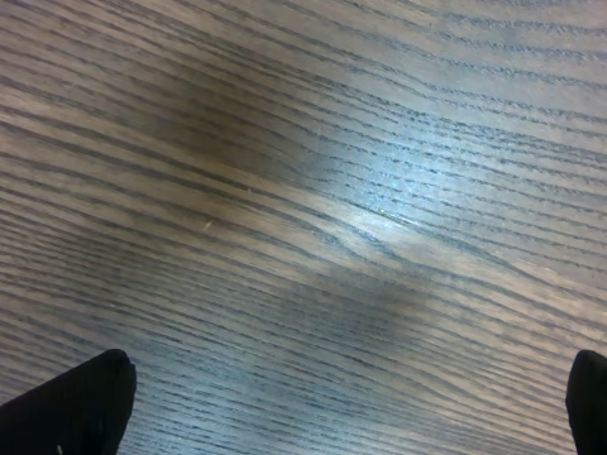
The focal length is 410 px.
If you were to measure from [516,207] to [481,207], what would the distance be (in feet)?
0.048

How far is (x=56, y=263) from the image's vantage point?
15.7cm

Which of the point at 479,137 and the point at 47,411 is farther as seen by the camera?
the point at 479,137

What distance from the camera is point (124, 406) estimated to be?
3.75 inches

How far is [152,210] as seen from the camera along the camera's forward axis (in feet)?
0.507

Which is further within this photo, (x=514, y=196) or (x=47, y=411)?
(x=514, y=196)

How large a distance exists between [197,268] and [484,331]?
0.116 metres

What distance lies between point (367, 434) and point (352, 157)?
11.1 cm

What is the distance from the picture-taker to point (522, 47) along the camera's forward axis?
0.147 m

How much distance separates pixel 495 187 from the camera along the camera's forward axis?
0.153m

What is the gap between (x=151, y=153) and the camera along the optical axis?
6.00 inches

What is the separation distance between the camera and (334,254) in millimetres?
156

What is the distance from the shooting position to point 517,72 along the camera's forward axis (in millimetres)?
148

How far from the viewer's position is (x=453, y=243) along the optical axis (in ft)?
0.511

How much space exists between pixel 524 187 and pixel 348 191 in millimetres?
70

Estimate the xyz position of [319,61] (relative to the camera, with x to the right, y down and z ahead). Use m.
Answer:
(0.006, -0.060, 0.148)

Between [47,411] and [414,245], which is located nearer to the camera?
[47,411]

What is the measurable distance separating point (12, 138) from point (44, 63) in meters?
0.028

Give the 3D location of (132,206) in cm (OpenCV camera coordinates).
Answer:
(-6.1, -0.7, 15.4)

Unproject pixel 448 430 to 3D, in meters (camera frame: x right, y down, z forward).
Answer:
(0.060, 0.085, 0.165)

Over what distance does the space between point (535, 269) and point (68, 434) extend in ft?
0.520
